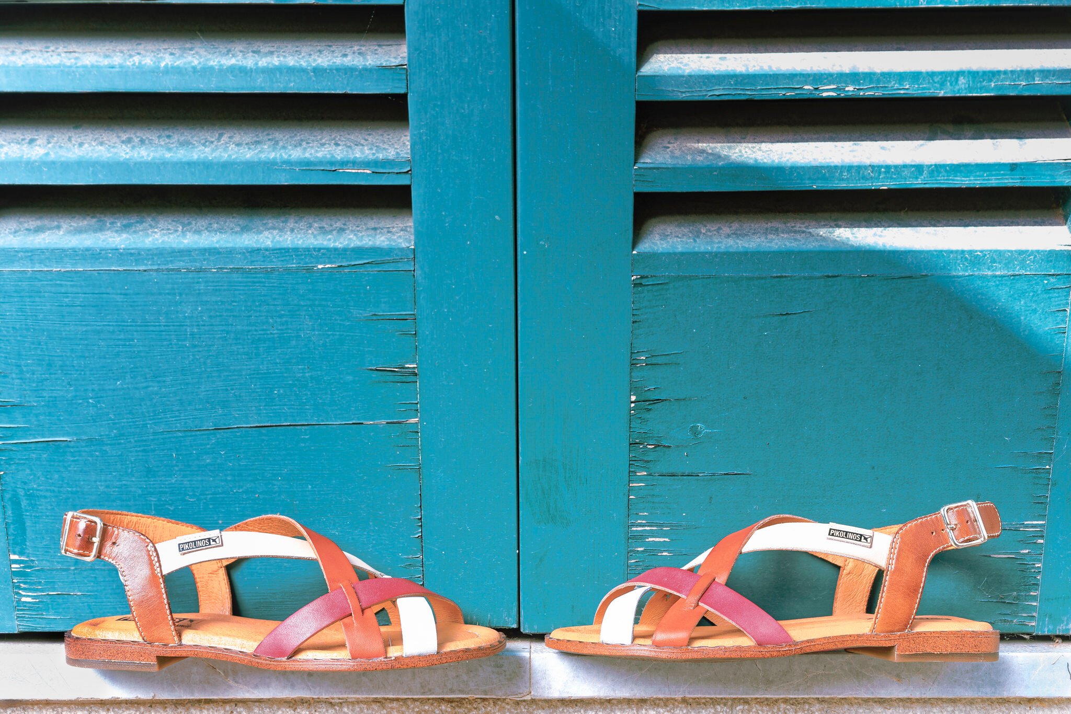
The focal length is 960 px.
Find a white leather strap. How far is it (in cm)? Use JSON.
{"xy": [762, 542], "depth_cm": 55.2}
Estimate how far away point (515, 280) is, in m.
0.550
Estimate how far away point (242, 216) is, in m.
0.552
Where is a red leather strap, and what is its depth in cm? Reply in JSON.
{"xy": [342, 610], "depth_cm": 52.7}
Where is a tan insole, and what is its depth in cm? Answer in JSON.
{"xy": [788, 624], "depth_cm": 56.6}
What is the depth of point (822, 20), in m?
0.533
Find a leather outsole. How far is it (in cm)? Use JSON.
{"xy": [819, 641], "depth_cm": 52.1}
